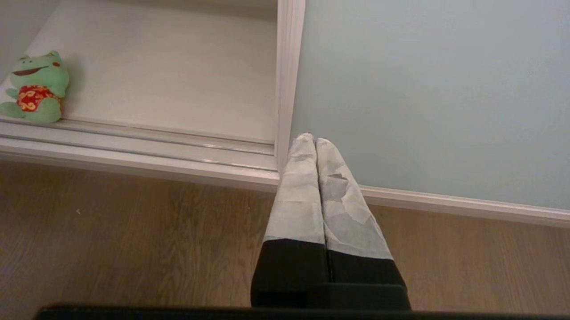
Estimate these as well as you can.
| the surface at 244,302 depth estimate | 62.7cm |
| the surface at 308,48 or the surface at 79,250 farther away | the surface at 79,250 |
| the surface at 339,19 range from camera | 29.1cm |
| less depth (the surface at 39,173 vs the surface at 427,121) | the surface at 427,121 |
| the surface at 160,82 distance from viewpoint | 76.0cm |
